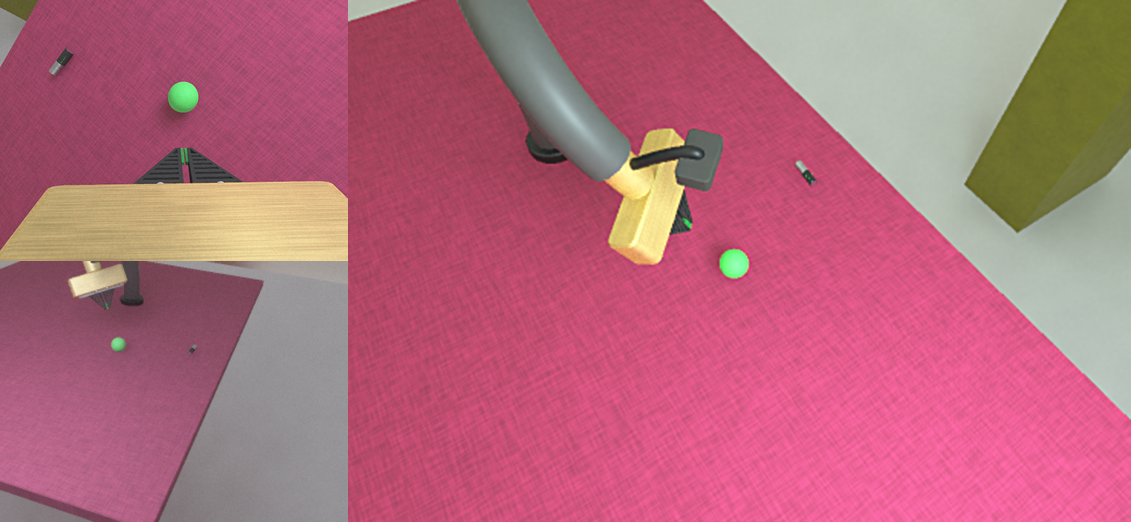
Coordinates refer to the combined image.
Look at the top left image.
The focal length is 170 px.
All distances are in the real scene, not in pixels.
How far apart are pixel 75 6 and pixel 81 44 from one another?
0.207 ft

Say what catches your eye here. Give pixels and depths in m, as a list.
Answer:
- battery (61, 62): 0.290 m
- ball (182, 97): 0.222 m

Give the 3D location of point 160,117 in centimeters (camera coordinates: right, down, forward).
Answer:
(-2.0, -2.1, 27.4)

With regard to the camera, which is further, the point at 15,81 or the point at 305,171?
the point at 15,81

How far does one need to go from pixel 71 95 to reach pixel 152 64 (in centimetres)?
15.9

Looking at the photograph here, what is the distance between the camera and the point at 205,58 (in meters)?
0.25

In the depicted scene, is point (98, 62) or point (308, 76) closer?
point (308, 76)

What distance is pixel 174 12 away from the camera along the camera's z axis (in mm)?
259

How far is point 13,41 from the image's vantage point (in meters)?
1.47

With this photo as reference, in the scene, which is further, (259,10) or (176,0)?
(176,0)

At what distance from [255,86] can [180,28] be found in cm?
14.0

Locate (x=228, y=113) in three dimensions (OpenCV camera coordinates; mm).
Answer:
(80, -24, 252)

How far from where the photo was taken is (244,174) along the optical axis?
254mm

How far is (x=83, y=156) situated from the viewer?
0.31m

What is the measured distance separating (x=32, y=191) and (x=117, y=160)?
0.20 m

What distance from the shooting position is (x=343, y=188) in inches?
9.01

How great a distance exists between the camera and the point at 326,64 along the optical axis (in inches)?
8.79

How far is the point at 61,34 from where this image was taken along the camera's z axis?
0.30m
